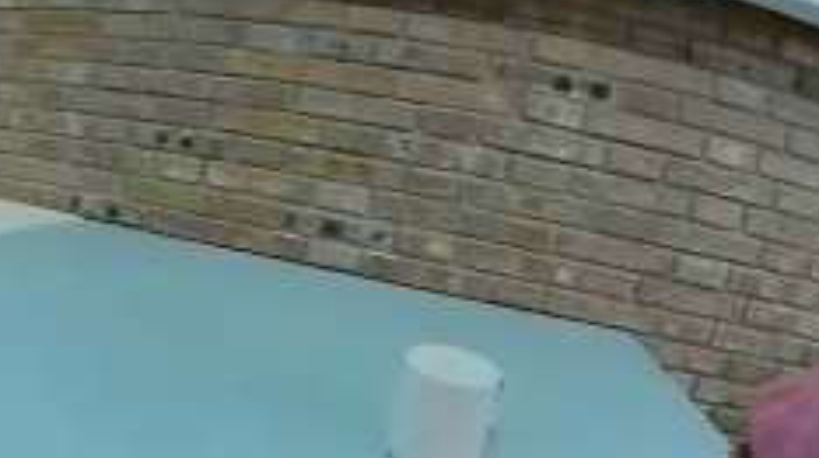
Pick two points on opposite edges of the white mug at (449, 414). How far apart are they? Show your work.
True size ≈ 7.8 cm
Edge pixels: (395, 401), (493, 426)
Size in the image = √((493 − 395)² + (426 − 401)²) = 101 px
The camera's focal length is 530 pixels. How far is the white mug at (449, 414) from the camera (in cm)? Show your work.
Depth = focal length × true size / size in the image = 530 × 7.8 / 101 = 40.9 cm
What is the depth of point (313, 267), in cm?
96.0
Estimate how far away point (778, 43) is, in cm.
74.0
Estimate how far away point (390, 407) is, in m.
0.502
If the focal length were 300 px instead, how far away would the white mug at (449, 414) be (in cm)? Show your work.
Depth = focal length × true size / size in the image = 300 × 7.8 / 101 = 23.2 cm
